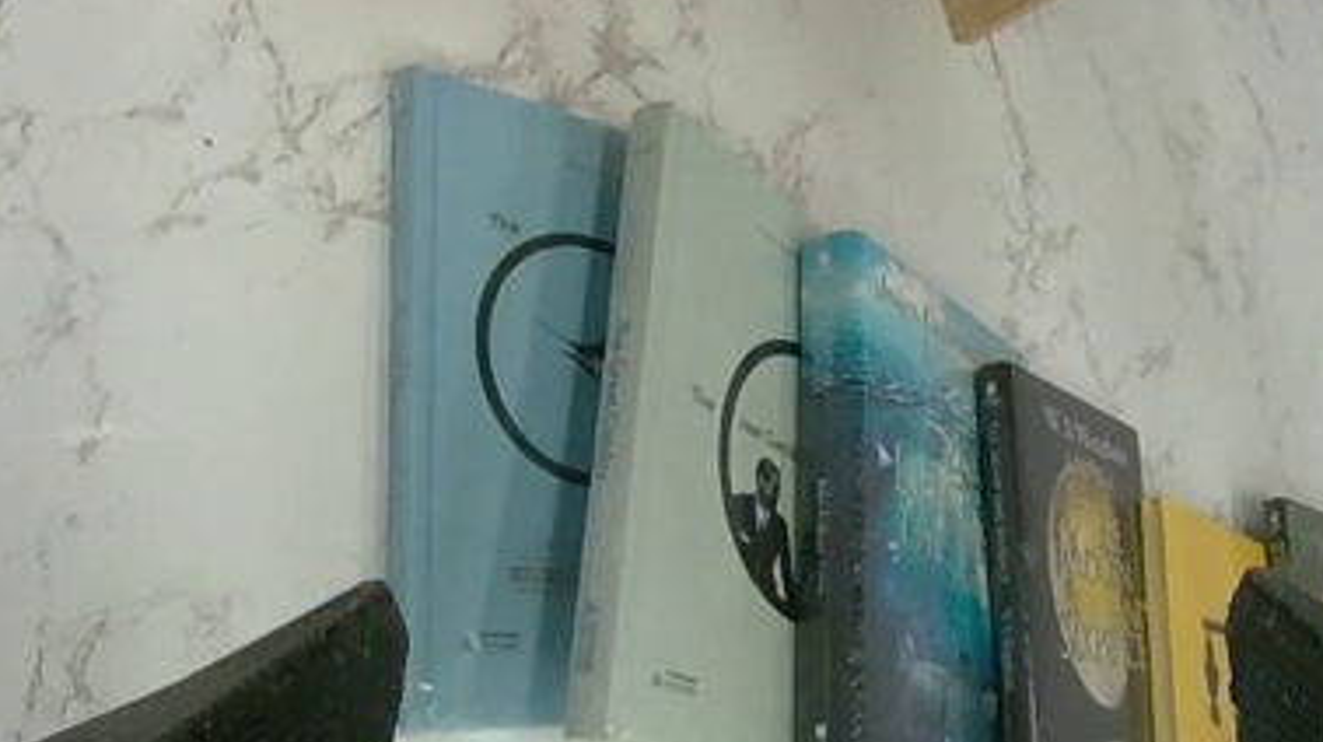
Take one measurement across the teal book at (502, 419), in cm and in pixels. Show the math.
Real size ~ 21.1 cm
Edges: (499, 727), (507, 100)
Size in the image = sqrt((507 - 499)**2 + (727 - 100)**2) = 627 px
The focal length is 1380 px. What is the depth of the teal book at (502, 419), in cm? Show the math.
Depth = focal length * real size / size in the image = 1380 * 21.1 / 627 = 46.4 cm
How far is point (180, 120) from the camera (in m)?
0.407
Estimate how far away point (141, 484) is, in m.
0.376
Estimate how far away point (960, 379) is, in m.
0.559
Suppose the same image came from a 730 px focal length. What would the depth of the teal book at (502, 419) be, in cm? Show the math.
Depth = focal length * real size / size in the image = 730 * 21.1 / 627 = 24.6 cm
